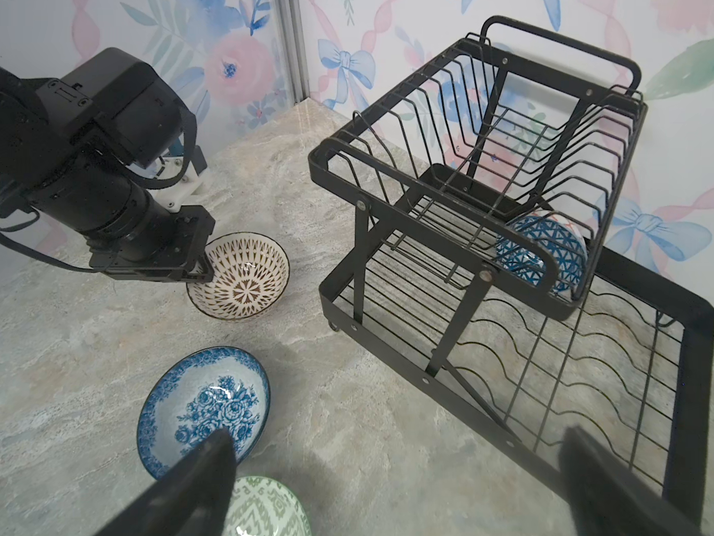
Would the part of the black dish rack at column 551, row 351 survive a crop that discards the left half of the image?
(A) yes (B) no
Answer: A
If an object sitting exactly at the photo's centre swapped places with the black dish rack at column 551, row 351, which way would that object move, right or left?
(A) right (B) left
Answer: A
